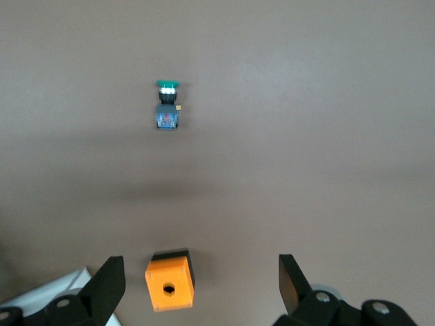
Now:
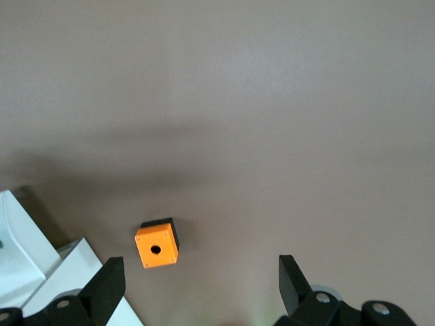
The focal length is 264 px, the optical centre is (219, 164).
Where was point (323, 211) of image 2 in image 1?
[364, 248]
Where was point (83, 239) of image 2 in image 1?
[84, 270]
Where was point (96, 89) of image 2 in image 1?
[108, 100]
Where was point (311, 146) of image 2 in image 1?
[354, 173]
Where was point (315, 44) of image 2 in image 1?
[365, 56]
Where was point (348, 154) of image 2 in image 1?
[396, 184]
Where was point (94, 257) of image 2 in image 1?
hidden
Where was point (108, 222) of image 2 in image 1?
[114, 252]
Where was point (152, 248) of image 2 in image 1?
[165, 287]
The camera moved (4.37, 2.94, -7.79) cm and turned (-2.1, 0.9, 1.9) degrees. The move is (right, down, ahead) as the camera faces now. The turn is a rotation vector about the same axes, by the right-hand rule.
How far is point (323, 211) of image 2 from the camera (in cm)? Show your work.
Match in image 1: (364, 248)
Lens distortion: small
With the camera's turn undone = (364, 248) rotated by (2.1, -0.9, -1.9) degrees = (360, 232)
Parallax in x = 360 − 323 = 37 px
Pixels from centre = 360 − 219 = 141 px
Depth = (focal length × move right − pixels from centre × move ahead) ÷ parallax = (264 × 4.37 − 141 × (-7.79)) ÷ 37 = (1153.68 − (-1098.39)) ÷ 37 = 2252.07 ÷ 37 = 60.9 cm
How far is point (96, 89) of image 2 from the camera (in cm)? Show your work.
Match in image 1: (108, 100)
Lens distortion: small
With the camera's turn undone = (108, 100) rotated by (2.1, -0.9, -1.9) degrees = (100, 93)
Parallax in x = 100 − 96 = 4 px, too small to triangulate
Depth ≈ 52.5 cm
